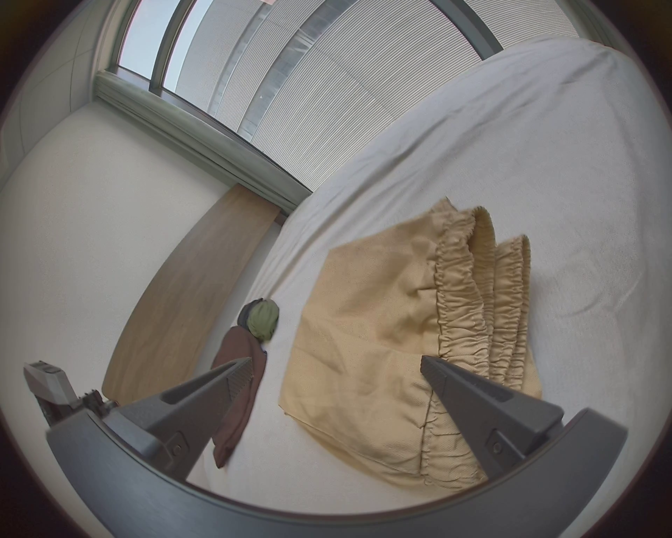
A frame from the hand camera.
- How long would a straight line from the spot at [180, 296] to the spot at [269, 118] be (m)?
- 1.129 m.
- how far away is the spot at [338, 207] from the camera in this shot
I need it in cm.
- 46.9 cm.
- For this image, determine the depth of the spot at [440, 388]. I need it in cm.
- 6.5 cm.
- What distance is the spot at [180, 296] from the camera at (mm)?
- 724 mm.
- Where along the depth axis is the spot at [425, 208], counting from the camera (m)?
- 0.222 m.
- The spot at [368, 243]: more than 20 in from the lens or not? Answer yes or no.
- No.
